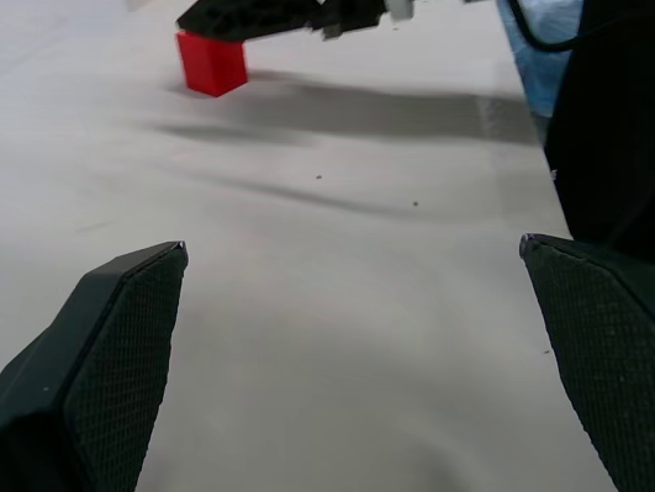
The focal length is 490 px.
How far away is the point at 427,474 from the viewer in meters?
0.119

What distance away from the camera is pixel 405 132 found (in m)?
0.264

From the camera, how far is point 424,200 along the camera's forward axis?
0.699ft

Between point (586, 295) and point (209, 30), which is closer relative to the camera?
point (586, 295)

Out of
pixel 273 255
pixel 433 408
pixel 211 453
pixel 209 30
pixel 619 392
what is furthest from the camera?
pixel 209 30

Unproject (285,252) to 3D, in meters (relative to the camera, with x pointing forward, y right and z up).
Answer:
(0.186, -0.016, -0.002)

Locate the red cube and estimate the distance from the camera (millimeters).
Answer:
[212,63], 290 millimeters

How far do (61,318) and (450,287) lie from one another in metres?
0.130

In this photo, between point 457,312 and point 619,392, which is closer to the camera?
point 619,392

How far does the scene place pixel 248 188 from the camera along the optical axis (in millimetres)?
221

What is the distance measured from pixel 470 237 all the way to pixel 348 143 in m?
0.091

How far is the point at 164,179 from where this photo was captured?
0.748 feet

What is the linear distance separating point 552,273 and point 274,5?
20.5 centimetres

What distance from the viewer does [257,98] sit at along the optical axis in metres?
0.299

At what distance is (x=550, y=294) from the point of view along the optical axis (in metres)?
0.092

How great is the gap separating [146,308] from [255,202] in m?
0.137

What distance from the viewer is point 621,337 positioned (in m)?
0.072

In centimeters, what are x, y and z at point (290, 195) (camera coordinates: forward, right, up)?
(21.7, -1.7, 2.3)
